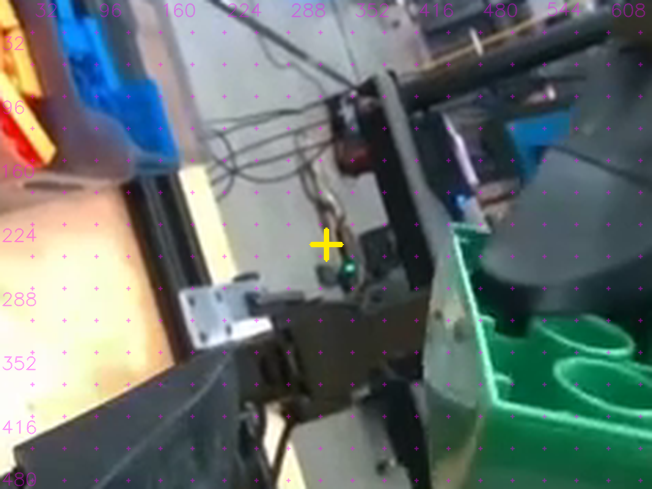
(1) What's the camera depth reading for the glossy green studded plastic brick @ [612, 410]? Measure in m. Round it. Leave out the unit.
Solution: 0.09
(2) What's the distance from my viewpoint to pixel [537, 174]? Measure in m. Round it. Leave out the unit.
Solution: 0.14
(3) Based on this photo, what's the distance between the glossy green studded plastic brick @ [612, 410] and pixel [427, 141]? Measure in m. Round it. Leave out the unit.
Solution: 1.24
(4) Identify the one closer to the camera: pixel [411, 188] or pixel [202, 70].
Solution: pixel [411, 188]
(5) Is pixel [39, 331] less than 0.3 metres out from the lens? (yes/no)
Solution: No.
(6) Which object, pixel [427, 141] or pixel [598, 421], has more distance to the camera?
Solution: pixel [427, 141]
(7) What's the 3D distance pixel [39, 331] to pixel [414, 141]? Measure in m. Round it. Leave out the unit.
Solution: 0.79
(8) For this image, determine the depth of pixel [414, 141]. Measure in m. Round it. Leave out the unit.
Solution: 1.28
